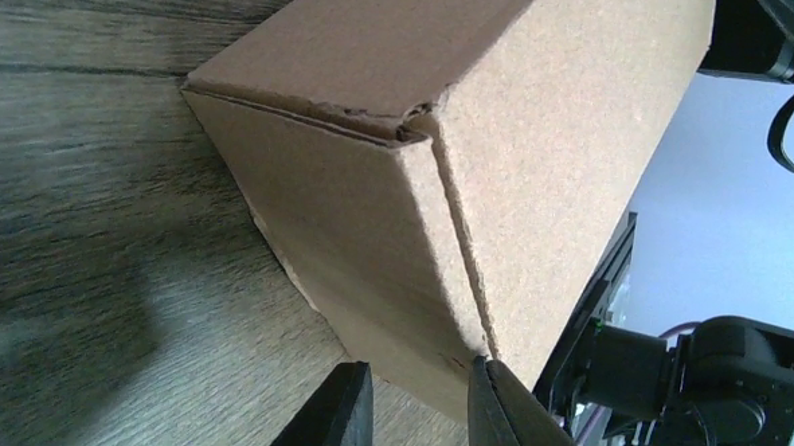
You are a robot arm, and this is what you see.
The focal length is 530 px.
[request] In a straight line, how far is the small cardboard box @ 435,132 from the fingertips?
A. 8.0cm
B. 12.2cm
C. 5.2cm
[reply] C. 5.2cm
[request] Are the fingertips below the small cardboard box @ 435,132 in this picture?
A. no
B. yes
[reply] B. yes
